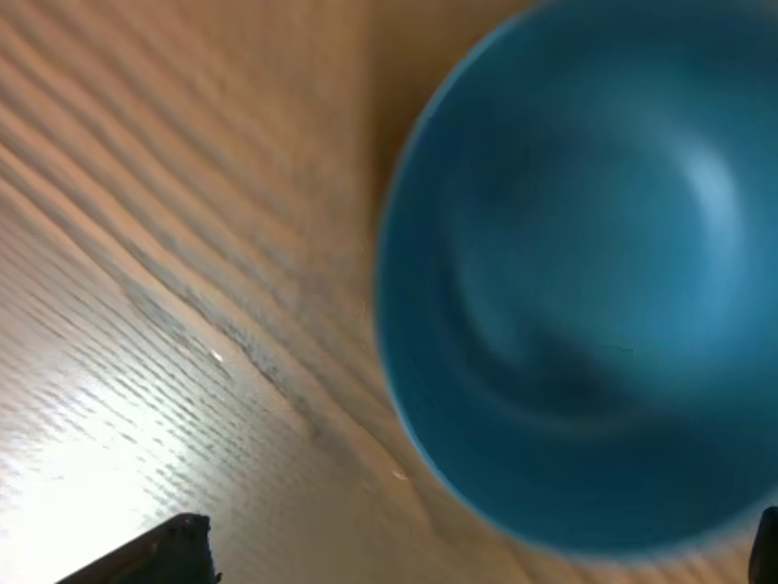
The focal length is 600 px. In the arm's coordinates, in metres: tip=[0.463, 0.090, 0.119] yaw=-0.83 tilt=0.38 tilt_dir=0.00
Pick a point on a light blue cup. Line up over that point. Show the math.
Light blue cup: pixel (646, 276)
Going straight down, the gripper lands at: (375, 360)
Offset right in the image: about 0.107 m
Offset up in the image: about 0.030 m
Image right, in the arm's axes = (cos(yaw), sin(yaw)) = (cos(-0.83), sin(-0.83)) = (0.675, -0.738)
Image up, in the arm's axes = (-sin(yaw), cos(yaw)) = (0.738, 0.675)
Move = offset right * image right + offset up * image up = 0.107 * (0.675, -0.738) + 0.030 * (0.738, 0.675) = (0.094, -0.059) m
New position = tip + move = (0.463, 0.090) + (0.094, -0.059) = (0.557, 0.031) m
Distance to move = sqrt(0.094^2 + (-0.059)^2) = 0.111 m
Lined up before the move (within 0.02 m)? 0.111 >= 0.02, so no
